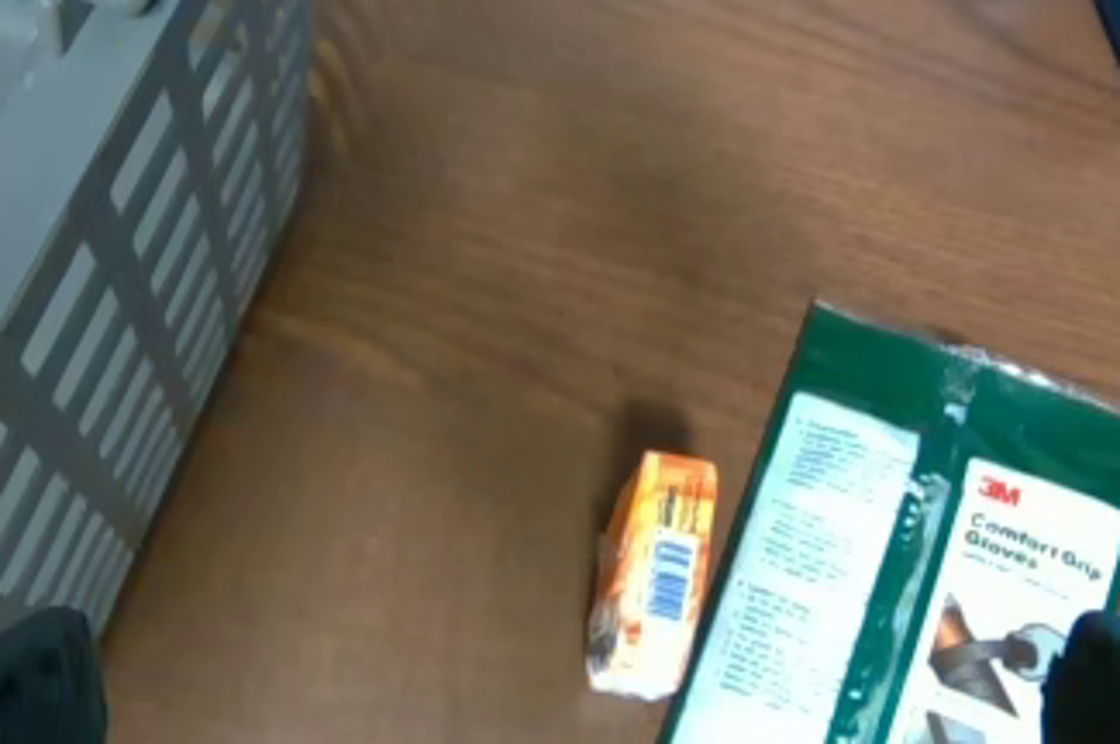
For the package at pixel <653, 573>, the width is 0.034 metres.
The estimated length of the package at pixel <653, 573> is 0.077 metres.
